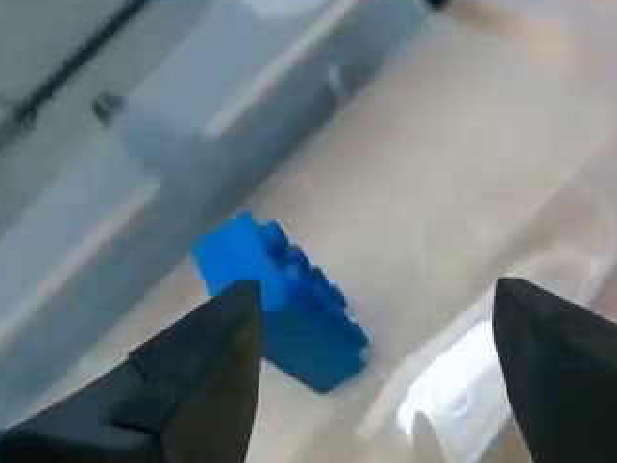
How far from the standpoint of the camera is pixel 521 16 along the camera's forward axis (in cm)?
25.5

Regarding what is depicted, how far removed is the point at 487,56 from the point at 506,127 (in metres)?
0.036

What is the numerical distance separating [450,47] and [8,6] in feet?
6.565

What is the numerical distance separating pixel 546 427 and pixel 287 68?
17.7 cm

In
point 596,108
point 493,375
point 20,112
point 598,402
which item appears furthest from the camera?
point 20,112

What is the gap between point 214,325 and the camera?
0.283 ft

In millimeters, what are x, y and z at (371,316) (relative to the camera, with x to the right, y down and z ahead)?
(23, 30, 226)

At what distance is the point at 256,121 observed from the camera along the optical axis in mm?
248

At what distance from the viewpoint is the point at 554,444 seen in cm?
8.5

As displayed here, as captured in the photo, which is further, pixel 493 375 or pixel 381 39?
pixel 381 39

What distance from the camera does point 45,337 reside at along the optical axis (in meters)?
0.247

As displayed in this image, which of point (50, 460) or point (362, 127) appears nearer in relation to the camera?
point (50, 460)

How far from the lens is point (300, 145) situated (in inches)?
10.31

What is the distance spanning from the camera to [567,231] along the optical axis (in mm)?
214

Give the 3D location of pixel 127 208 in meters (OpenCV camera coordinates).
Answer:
(-0.071, -0.009, 0.247)

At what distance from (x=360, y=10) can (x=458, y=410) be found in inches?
5.51

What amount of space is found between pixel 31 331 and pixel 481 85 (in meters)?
0.203

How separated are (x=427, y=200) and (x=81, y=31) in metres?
1.728

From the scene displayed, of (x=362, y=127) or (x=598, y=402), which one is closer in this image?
(x=598, y=402)

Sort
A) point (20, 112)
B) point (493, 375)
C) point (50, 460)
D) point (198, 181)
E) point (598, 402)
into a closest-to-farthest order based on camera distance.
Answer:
point (50, 460)
point (598, 402)
point (493, 375)
point (198, 181)
point (20, 112)

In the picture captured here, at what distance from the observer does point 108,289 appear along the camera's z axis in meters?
0.253

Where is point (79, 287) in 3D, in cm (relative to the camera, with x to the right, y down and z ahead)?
(-9.0, 2.2, 24.8)

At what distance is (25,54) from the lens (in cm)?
176.1
